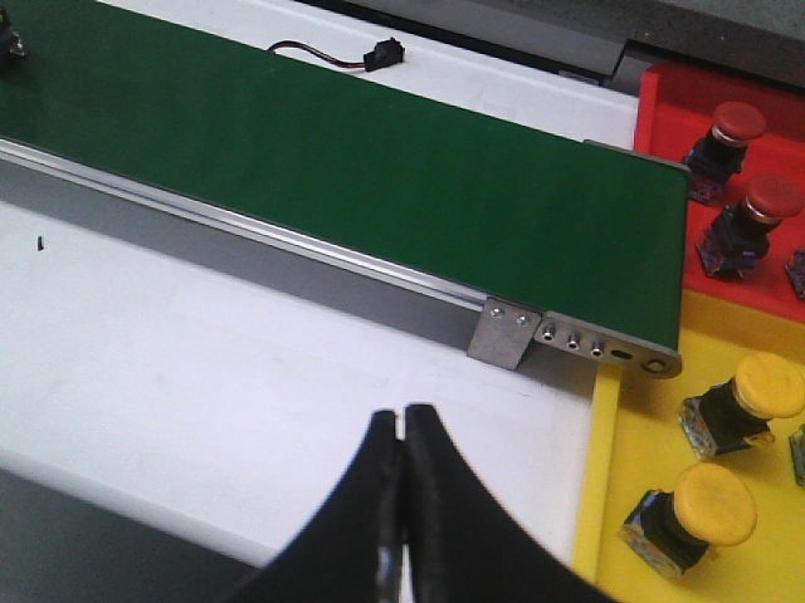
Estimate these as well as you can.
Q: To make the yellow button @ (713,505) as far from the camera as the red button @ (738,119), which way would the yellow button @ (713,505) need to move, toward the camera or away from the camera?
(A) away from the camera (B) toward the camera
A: (A)
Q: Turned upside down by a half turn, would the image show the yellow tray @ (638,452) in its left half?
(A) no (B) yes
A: (B)
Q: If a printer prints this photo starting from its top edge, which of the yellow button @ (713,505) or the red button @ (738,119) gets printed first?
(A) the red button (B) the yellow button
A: (A)
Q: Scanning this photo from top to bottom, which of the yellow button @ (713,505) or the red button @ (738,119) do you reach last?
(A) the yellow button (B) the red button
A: (A)
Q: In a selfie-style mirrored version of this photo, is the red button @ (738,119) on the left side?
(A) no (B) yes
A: (B)
